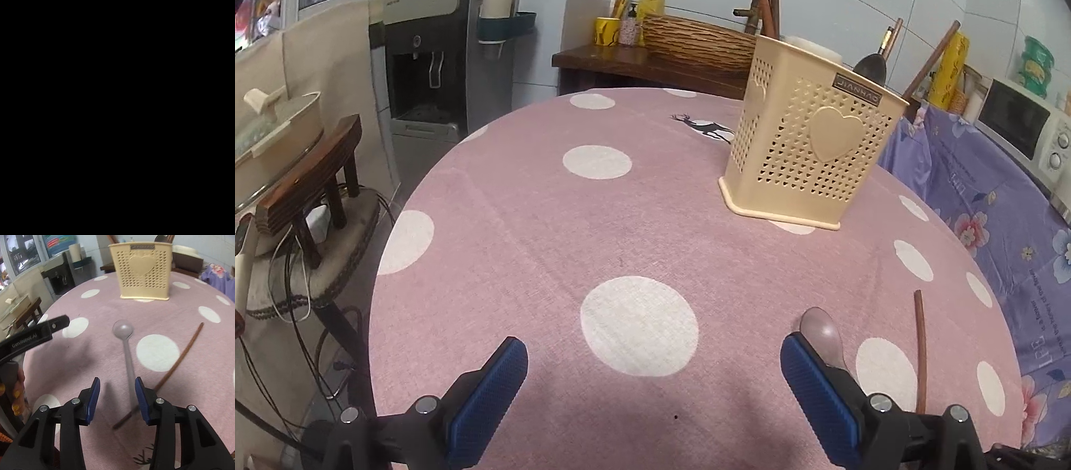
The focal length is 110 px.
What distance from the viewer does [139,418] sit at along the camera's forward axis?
0.113 m

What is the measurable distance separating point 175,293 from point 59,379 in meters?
0.373

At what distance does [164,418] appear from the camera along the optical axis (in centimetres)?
5.8

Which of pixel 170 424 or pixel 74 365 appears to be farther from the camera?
pixel 74 365

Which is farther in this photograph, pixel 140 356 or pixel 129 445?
pixel 140 356

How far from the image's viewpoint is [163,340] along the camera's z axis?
6.87 inches

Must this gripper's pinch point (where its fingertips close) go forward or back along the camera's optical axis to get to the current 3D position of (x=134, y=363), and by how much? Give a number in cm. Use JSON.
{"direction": "forward", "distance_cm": 3.0}

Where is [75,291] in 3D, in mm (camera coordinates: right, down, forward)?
(-178, -259, 399)

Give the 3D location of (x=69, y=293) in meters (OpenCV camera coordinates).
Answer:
(-0.211, -0.258, 0.404)

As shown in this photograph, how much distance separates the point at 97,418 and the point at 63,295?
1.606ft

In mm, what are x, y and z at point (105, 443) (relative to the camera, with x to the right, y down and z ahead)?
(-14, 108, 98)

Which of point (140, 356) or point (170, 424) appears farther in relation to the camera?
point (140, 356)

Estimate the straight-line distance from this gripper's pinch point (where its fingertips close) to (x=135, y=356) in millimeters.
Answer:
54

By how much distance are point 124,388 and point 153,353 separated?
0.224 ft

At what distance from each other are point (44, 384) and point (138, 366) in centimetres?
16.1

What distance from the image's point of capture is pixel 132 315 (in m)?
0.227

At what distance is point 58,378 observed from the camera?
0.533ft

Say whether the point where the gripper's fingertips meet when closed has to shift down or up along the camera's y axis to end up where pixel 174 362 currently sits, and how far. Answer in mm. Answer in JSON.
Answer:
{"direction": "up", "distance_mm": 21}

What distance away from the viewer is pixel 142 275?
0.211 m

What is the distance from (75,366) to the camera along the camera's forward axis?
0.171 metres

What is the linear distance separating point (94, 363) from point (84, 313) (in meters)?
0.156

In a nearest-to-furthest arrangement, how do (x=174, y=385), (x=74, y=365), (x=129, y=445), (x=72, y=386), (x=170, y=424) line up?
(x=170, y=424), (x=129, y=445), (x=174, y=385), (x=72, y=386), (x=74, y=365)

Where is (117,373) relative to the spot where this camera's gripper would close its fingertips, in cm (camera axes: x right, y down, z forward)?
(-0.1, -0.6, 2.4)

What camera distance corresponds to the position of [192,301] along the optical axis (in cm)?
23.8

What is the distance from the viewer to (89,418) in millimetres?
65

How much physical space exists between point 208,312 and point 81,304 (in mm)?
364

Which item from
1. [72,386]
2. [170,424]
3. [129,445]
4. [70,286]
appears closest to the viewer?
[170,424]
